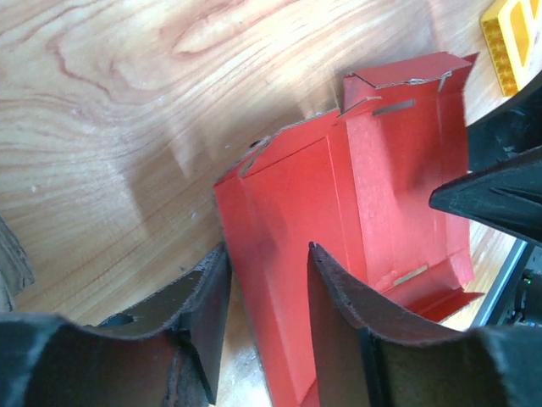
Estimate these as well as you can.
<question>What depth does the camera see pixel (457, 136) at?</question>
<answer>Somewhere near 0.249 metres.</answer>
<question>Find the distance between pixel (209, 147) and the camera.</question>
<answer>About 0.164 metres from the camera.</answer>
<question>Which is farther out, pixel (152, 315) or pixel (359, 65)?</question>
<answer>pixel (359, 65)</answer>
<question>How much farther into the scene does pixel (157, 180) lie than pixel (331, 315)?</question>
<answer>0.059 metres farther.</answer>
